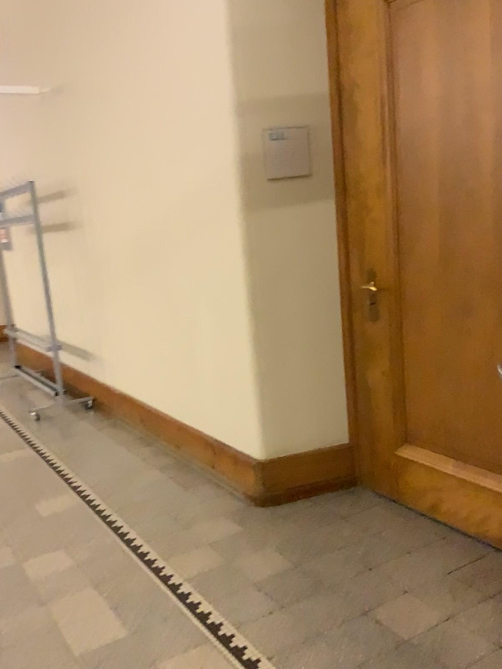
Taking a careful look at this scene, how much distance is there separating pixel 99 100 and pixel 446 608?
3405 millimetres

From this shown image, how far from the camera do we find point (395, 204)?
281cm

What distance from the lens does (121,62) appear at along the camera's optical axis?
3770mm

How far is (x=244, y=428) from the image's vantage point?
3.21 m

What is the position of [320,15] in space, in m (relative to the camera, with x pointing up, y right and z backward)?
(1.41, 0.30, -2.99)

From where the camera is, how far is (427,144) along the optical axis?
8.53ft

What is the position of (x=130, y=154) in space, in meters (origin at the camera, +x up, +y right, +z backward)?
(1.03, -0.69, -3.85)

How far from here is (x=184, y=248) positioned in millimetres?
3482

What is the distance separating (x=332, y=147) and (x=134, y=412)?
2.30 m

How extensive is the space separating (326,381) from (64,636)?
1.61 metres

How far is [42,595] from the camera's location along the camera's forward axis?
2.59m

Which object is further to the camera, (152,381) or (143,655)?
(152,381)

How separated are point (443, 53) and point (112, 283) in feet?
8.76

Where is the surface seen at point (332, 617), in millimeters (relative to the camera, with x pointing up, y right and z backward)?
(-969, 280, -2281)

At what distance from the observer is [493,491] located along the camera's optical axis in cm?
256

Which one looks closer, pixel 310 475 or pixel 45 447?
pixel 310 475

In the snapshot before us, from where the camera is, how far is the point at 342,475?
3.32 meters

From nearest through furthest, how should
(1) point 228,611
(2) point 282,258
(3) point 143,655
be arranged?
(3) point 143,655 < (1) point 228,611 < (2) point 282,258

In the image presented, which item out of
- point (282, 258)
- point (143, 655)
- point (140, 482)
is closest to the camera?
point (143, 655)

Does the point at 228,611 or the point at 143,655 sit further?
the point at 228,611

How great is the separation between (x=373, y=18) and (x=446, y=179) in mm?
750

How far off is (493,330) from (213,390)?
1.49 m

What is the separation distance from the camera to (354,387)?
3.25m
